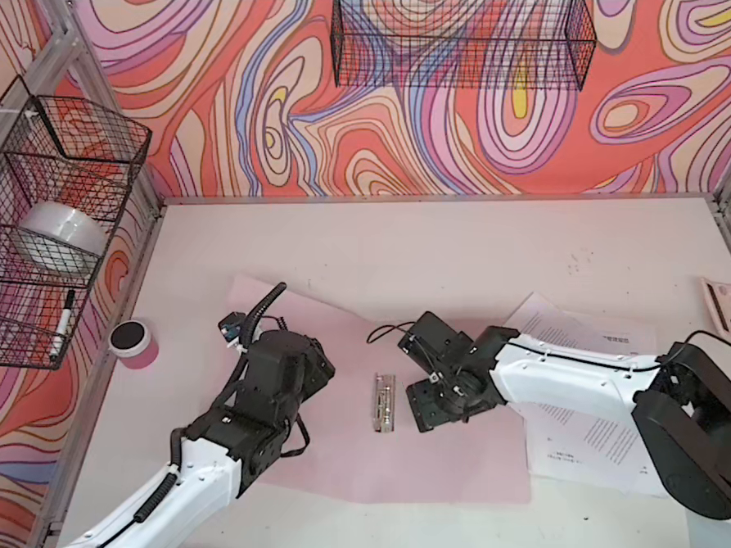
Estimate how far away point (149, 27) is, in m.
0.989
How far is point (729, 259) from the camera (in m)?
1.152
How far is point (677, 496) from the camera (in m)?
0.536
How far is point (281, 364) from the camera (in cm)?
64.3
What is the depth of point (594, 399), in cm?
56.5
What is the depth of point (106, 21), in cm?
97.8
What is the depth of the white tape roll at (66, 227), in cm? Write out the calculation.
True size ≈ 11.7 cm
Endpoints: (23, 213), (110, 241)
Size in pixels = √((110 − 23)² + (241 − 213)²) = 91 px
Focal length ≈ 600 px
Depth = focal length × true size ÷ size in pixels = 600 × 11.7 ÷ 91 = 77.1 cm
